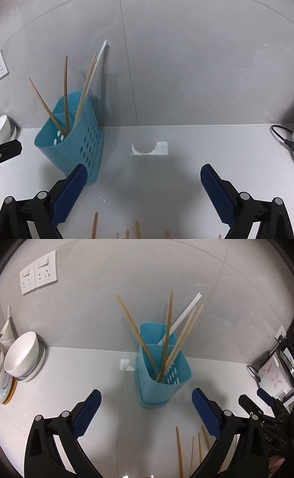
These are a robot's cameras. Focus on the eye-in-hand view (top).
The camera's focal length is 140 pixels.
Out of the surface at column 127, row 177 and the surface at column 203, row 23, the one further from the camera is the surface at column 127, row 177.
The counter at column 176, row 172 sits 0.268 m from the camera.
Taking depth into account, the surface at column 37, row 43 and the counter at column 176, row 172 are 0.428 m apart.
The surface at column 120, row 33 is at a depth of 0.223 m.
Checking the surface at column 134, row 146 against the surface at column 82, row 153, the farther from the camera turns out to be the surface at column 134, row 146.
